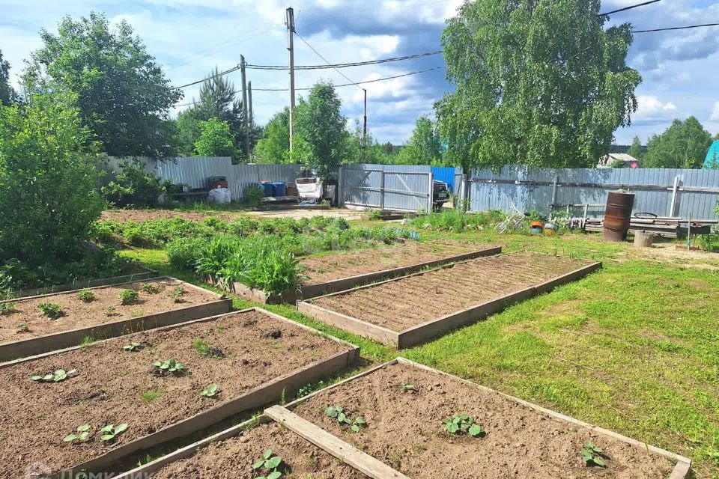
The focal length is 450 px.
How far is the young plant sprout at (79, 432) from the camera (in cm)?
290.2
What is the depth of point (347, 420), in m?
3.238
